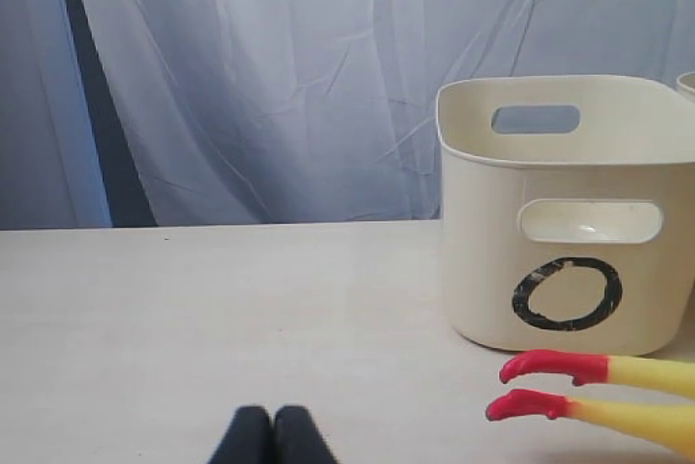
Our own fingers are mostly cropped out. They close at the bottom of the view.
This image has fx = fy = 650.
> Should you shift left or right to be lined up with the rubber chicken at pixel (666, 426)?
right
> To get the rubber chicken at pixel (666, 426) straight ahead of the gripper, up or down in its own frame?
down
